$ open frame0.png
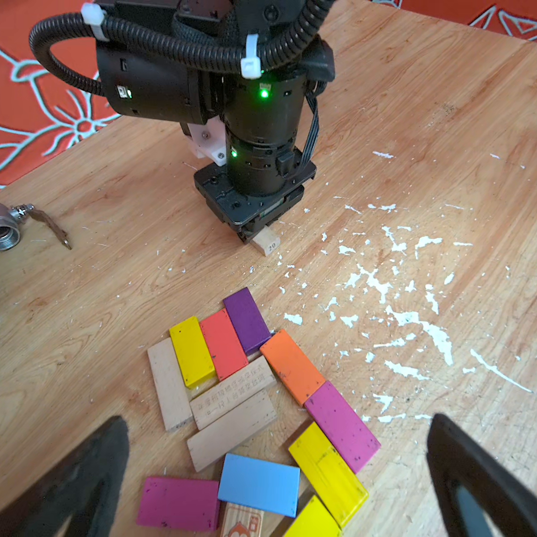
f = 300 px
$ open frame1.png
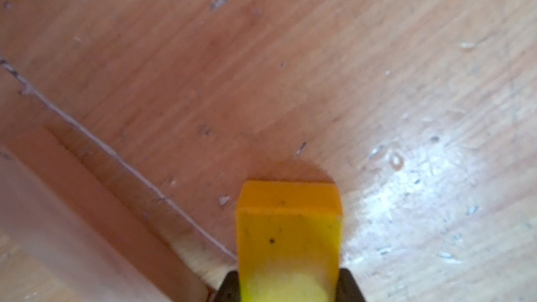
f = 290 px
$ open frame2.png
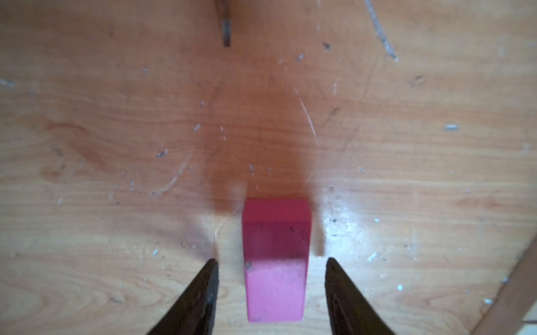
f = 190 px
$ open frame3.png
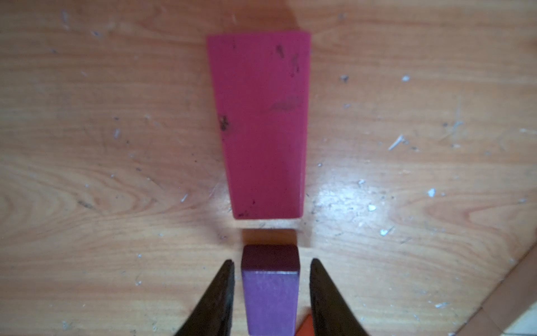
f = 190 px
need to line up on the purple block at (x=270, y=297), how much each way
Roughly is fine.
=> Left: 0 cm, then down: 1 cm.
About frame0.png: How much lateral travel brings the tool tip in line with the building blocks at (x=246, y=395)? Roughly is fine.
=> Left: 3 cm.
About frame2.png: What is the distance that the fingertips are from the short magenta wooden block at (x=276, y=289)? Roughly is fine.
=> About 1 cm.
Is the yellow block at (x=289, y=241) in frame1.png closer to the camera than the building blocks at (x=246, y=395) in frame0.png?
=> Yes.
